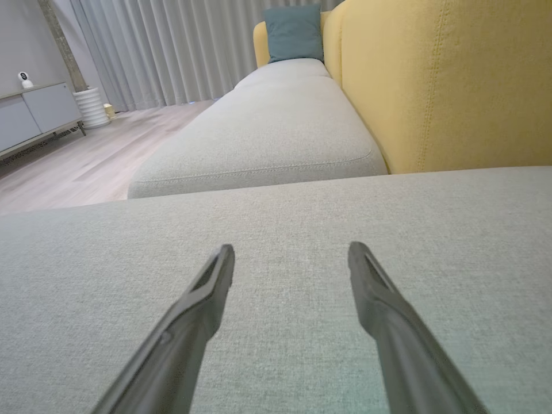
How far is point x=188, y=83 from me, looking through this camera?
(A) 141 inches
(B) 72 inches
(A)
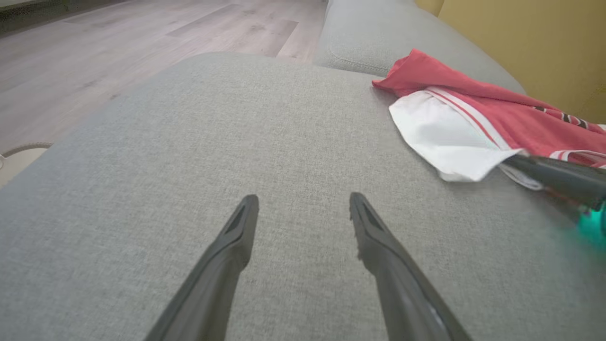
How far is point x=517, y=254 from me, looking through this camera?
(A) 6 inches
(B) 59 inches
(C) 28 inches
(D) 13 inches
(A)
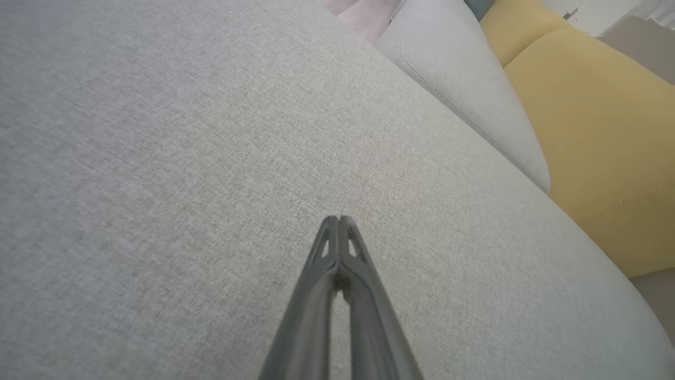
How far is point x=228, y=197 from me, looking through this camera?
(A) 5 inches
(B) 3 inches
(A)
